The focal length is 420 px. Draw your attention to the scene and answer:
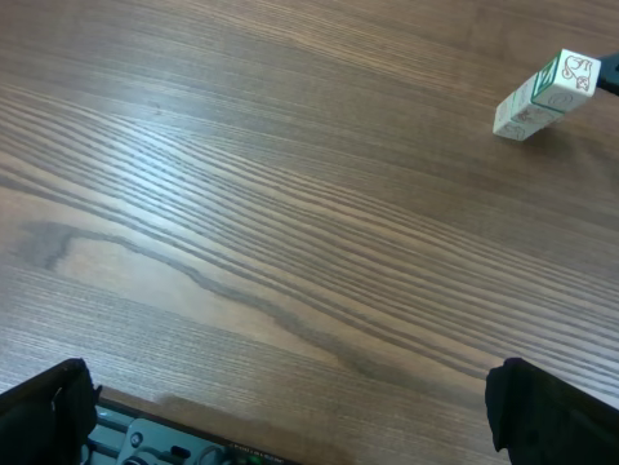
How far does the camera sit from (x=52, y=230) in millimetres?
363

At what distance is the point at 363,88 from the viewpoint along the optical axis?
396 millimetres

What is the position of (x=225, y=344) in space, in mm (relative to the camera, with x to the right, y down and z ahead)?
(-72, 95, 353)

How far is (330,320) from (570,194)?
0.817 feet

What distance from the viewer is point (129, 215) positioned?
0.37 metres

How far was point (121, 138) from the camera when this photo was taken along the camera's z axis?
0.38m

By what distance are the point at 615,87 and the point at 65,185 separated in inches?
17.81

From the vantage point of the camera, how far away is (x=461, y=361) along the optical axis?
358 mm

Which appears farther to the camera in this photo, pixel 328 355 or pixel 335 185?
pixel 335 185

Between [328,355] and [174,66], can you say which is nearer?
[328,355]

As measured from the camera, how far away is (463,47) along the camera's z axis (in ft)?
1.34

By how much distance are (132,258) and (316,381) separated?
19.1 centimetres

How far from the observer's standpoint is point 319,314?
0.36m

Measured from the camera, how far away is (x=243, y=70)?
394 mm

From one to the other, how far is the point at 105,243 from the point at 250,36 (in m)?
0.23

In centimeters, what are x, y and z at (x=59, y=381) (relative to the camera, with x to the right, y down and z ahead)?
(-5.0, 3.0, 8.2)

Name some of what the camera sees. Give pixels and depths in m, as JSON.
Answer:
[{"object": "tower", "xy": [544, 94], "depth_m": 0.320}]

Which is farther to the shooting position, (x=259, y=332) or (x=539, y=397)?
(x=259, y=332)
